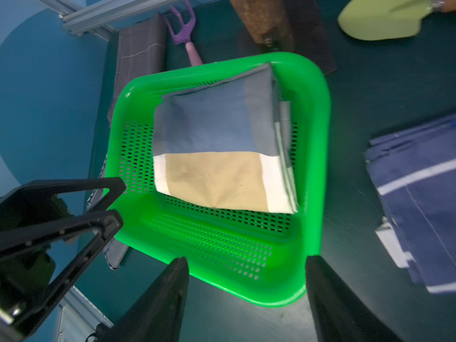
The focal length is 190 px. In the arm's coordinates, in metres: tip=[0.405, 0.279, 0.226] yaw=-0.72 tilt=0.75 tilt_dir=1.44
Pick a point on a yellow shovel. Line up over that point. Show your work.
Yellow shovel: pixel (370, 19)
Where the gripper would land: (299, 228)
Offset right in the picture ~ 0.095 m
Offset up in the picture ~ 0.260 m
Picture right, in the arm's axes = (cos(yaw), sin(yaw)) = (cos(-0.72), sin(-0.72)) = (0.752, -0.659)
Picture up, in the arm's axes = (-sin(yaw), cos(yaw)) = (0.659, 0.752)
Move = offset right * picture right + offset up * picture up = 0.095 * (0.752, -0.659) + 0.260 * (0.659, 0.752) = (0.243, 0.133) m
New position = tip + move = (0.405, 0.279) + (0.243, 0.133) = (0.648, 0.412) m
Distance to move = sqrt(0.243**2 + 0.133**2) = 0.277 m
Already lined up (within 0.02 m)? 0.277 >= 0.02, so no
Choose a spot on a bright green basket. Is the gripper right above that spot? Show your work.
Bright green basket: pixel (246, 251)
Where the gripper would land: (299, 228)
Offset right in the picture ~ -0.080 m
Offset up in the picture ~ -0.039 m
Picture right, in the arm's axes = (cos(yaw), sin(yaw)) = (cos(-0.72), sin(-0.72)) = (0.752, -0.659)
Picture up, in the arm's axes = (-sin(yaw), cos(yaw)) = (0.659, 0.752)
Move = offset right * picture right + offset up * picture up = -0.080 * (0.752, -0.659) + (-0.039) * (0.659, 0.752) = (-0.086, 0.023) m
New position = tip + move = (0.405, 0.279) + (-0.086, 0.023) = (0.319, 0.302) m
Distance to move = sqrt((-0.086)**2 + 0.023**2) = 0.089 m
Lined up (within 0.02 m)? 0.089 >= 0.02, so no
